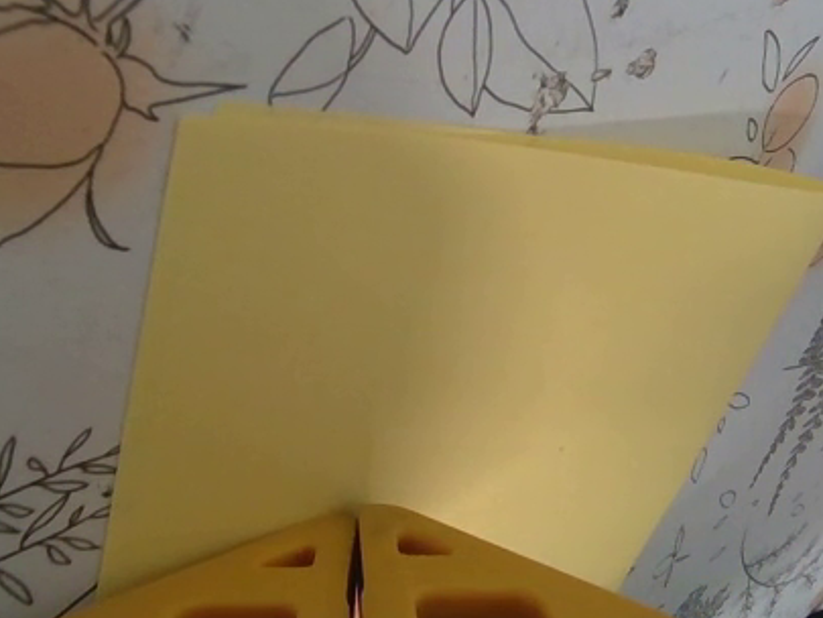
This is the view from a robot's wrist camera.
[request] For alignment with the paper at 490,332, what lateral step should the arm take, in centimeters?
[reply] Right 1.5 cm
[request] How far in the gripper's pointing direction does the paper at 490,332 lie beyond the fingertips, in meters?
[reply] 0.006 m
